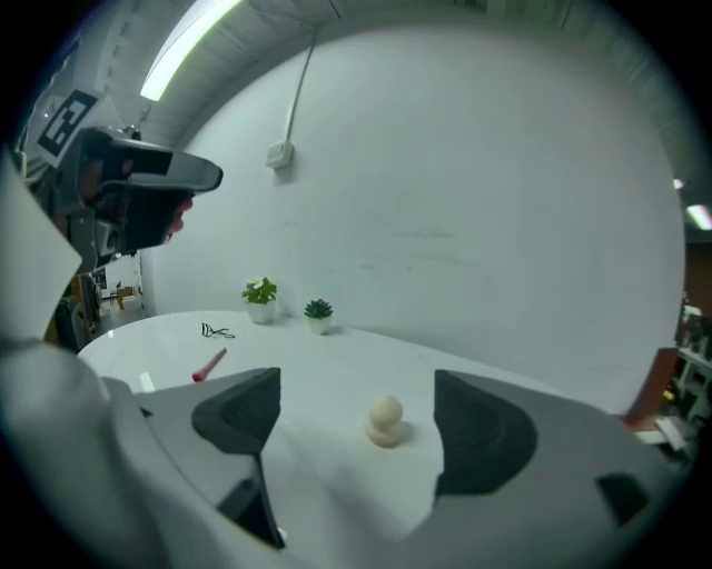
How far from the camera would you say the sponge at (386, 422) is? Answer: It's about 14.0 centimetres away.
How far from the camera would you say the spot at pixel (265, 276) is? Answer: It's about 58.1 centimetres away.
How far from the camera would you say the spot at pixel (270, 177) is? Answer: It's about 52.6 centimetres away.
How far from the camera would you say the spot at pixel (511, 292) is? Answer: It's about 32.5 centimetres away.
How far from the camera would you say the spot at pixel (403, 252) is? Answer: It's about 40.6 centimetres away.
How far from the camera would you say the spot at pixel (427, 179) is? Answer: It's about 36.0 centimetres away.
